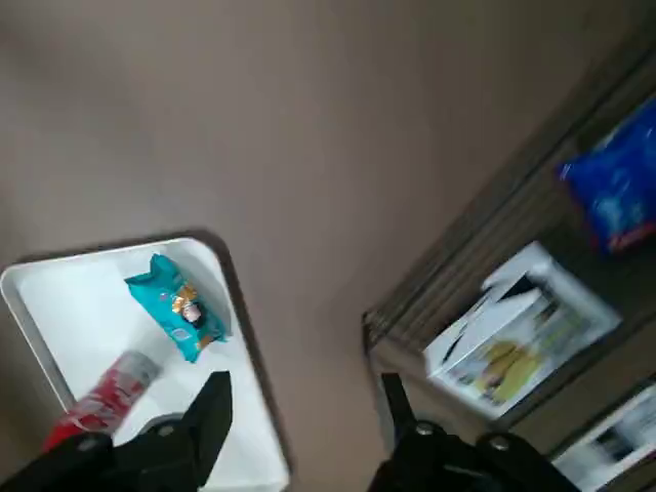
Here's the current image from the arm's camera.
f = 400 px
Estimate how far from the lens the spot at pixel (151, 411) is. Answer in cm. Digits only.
51.5
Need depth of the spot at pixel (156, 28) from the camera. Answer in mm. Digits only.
346
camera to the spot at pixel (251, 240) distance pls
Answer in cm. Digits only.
41.3
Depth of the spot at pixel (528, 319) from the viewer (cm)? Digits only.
34.8
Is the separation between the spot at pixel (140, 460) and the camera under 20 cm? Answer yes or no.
yes
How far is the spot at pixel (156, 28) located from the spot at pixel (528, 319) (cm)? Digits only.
41.6
